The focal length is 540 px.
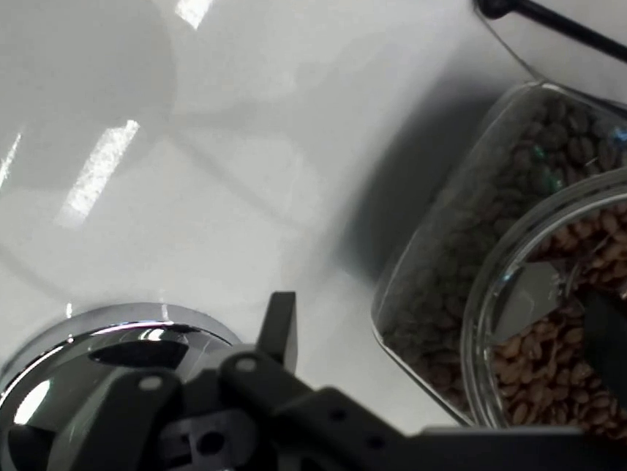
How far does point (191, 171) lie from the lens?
241 mm

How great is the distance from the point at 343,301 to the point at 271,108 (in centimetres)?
11.9

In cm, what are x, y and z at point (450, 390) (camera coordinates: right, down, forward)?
(5.4, 6.1, 20.8)

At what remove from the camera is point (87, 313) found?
0.837 feet

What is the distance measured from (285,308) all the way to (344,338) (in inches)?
7.19

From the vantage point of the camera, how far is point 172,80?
0.22 m

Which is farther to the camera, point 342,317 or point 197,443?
point 342,317

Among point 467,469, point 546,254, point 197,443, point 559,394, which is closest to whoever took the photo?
point 467,469

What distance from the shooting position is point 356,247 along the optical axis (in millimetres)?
290

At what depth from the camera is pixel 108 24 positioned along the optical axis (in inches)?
8.10

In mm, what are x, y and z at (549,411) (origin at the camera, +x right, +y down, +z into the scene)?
(106, 79, 235)

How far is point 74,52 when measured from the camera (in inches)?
8.12

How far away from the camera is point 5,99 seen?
0.677 feet

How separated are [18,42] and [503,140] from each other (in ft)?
0.60

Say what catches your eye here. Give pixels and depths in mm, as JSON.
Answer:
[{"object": "black double-ended scoop", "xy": [595, 39], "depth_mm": 274}]

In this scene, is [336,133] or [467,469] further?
[336,133]

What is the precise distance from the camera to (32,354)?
0.815 feet

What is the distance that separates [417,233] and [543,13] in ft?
0.42
